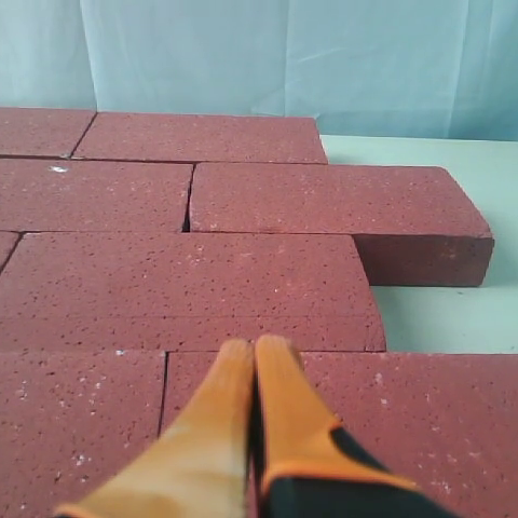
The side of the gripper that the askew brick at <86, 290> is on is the left.
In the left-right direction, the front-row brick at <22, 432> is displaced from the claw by 108mm to the left.
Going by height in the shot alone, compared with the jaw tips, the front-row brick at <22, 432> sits lower.
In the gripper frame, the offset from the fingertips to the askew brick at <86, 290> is 105mm to the left, 77mm down and 201mm forward.
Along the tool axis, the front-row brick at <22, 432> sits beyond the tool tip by 101mm.
